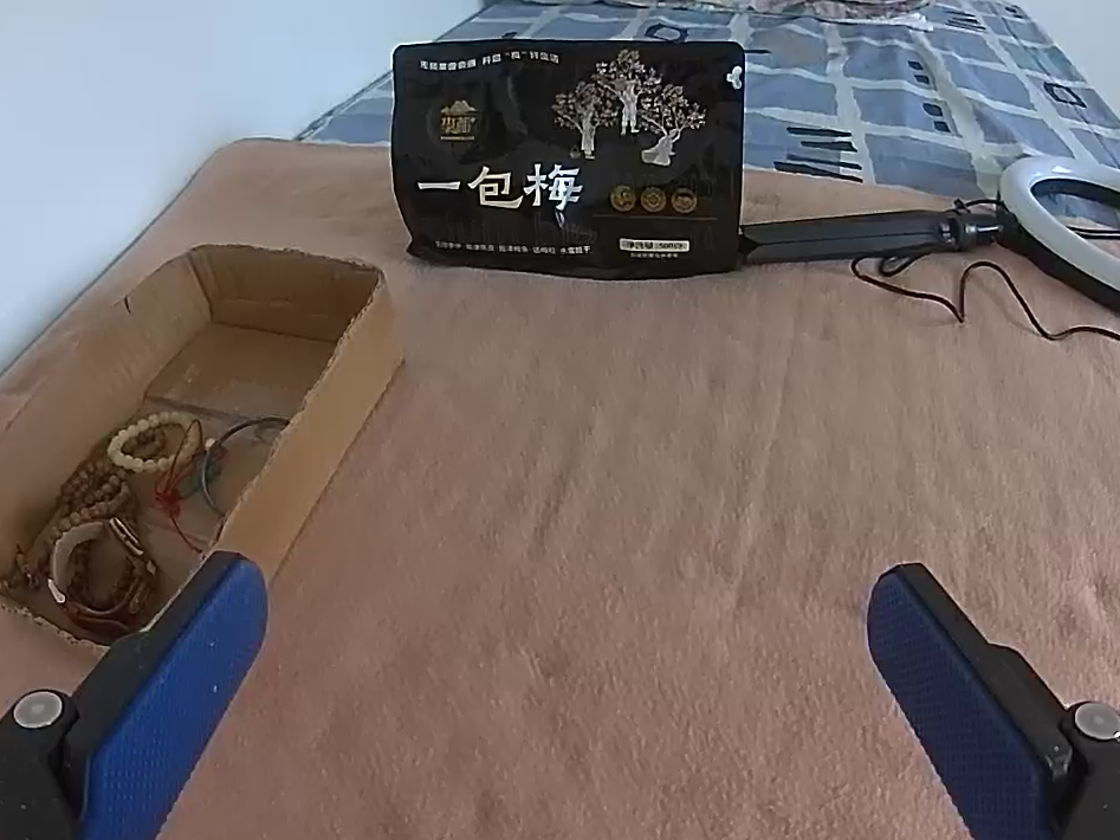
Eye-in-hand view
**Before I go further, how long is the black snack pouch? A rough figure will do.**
approximately 9 inches

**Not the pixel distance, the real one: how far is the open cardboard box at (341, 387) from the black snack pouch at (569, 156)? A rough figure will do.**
approximately 9 inches

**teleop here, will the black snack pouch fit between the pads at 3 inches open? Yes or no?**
no

